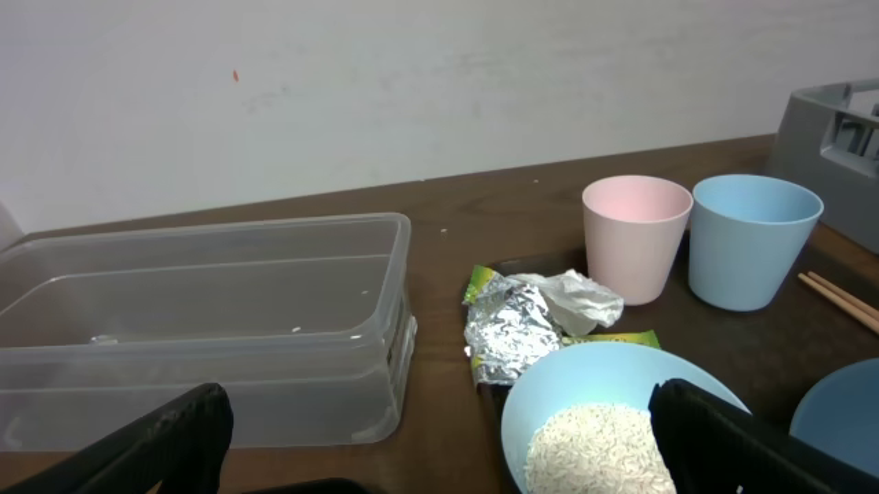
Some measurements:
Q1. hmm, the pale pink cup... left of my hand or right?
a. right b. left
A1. a.

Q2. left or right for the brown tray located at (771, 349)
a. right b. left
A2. a.

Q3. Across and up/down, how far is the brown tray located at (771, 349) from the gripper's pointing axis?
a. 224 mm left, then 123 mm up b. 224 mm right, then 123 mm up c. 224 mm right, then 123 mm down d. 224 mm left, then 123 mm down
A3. c.

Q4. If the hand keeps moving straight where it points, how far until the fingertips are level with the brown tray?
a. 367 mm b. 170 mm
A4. b.

